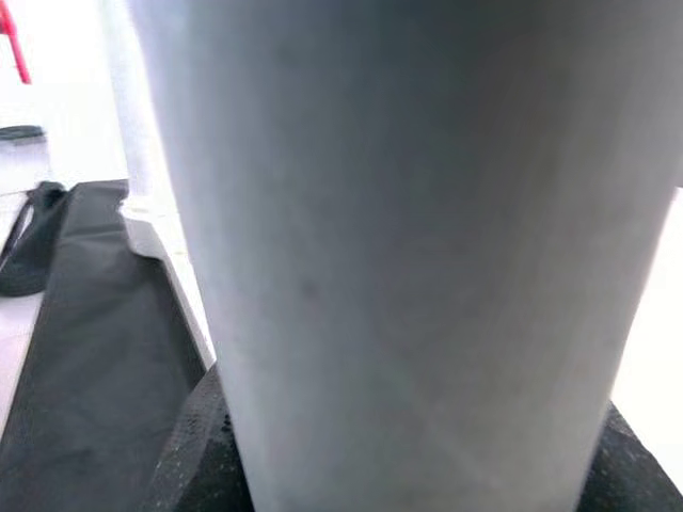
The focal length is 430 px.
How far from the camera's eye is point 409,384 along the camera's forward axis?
5.3 cm

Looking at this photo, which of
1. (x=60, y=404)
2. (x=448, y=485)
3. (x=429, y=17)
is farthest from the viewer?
(x=60, y=404)

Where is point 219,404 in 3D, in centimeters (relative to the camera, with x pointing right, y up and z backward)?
(-2.0, -2.4, -7.0)

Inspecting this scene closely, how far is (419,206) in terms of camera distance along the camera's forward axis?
45 millimetres

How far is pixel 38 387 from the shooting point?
0.925 feet

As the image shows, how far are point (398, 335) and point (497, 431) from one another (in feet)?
0.065

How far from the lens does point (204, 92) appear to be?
0.155 ft

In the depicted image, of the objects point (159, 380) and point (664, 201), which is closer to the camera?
point (664, 201)

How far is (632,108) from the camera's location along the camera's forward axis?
0.043 meters

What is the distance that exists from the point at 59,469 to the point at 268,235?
0.268 metres

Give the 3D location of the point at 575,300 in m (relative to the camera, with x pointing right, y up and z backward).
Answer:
(0.027, -0.005, -0.050)

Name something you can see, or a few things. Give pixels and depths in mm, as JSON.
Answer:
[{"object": "leg", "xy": [416, 245], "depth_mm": 47}]

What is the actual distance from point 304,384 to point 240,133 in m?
0.032

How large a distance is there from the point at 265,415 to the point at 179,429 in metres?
0.016

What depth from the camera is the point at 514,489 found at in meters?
0.061

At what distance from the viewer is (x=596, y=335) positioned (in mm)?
53

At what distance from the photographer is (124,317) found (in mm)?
351

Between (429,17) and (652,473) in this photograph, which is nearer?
(429,17)
